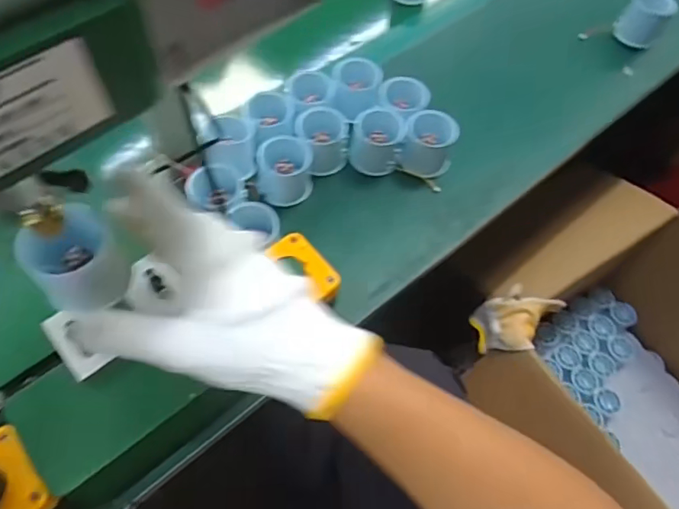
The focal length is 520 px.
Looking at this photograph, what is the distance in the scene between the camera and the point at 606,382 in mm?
1100

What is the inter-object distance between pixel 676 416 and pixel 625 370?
13.1 centimetres

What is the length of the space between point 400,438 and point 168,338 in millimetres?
154

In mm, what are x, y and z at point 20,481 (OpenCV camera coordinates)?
(-219, 156, 354)

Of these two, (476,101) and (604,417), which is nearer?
(476,101)

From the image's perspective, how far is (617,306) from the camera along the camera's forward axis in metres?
1.180

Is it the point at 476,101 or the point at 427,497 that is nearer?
the point at 427,497

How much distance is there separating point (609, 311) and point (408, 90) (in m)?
0.863

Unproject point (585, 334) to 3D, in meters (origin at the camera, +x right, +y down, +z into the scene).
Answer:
(0.543, 0.176, 1.138)

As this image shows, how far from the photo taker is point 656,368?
111.9 centimetres

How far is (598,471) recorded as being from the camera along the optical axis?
0.702m

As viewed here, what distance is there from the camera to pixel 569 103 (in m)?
0.743

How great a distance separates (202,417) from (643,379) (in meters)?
1.021

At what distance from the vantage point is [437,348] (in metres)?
1.134

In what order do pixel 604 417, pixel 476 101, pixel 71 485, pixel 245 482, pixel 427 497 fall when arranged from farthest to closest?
pixel 604 417 → pixel 476 101 → pixel 245 482 → pixel 71 485 → pixel 427 497

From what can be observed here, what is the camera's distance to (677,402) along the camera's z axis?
1083 millimetres

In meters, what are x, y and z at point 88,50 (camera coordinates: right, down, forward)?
(-0.079, -0.064, 0.162)

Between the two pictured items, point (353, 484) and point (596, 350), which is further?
point (596, 350)

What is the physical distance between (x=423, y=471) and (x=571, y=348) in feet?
3.006

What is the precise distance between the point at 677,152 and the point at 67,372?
4.536ft

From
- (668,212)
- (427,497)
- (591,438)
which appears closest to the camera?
(427,497)

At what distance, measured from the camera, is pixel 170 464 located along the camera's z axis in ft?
1.391

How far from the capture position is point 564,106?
74.7cm
